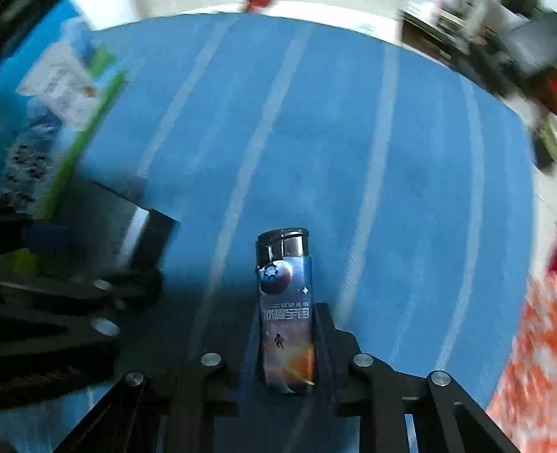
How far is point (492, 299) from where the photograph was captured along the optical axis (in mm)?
100

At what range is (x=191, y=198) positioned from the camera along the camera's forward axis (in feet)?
0.408

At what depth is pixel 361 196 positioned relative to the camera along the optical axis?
11.8cm

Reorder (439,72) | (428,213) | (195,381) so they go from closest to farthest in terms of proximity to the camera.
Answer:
(195,381)
(428,213)
(439,72)

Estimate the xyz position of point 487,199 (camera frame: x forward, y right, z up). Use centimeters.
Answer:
(11.3, 11.9, 1.8)

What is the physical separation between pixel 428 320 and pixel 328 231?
0.211 ft

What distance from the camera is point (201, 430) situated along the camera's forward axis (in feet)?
0.146

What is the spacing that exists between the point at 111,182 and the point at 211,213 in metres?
0.076

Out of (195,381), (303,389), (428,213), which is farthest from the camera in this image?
(428,213)

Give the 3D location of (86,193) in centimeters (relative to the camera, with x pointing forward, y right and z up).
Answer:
(10.9, -10.1, 1.9)

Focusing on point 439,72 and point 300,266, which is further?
point 439,72

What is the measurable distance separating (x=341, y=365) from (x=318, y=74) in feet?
0.499

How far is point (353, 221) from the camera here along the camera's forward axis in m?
0.116

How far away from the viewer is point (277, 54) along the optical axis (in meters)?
0.144

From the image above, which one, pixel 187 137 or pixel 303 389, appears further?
pixel 187 137

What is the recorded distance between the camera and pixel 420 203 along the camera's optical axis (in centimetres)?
11.5

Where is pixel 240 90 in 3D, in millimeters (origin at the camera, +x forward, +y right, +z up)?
(138, -22, 80)

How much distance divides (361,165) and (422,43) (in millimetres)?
1579

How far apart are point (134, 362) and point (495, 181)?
23.3cm

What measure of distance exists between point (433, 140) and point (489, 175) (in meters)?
0.043

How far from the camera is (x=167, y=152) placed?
13.3cm

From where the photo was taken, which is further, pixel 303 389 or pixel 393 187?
pixel 393 187

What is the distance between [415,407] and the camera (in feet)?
0.182
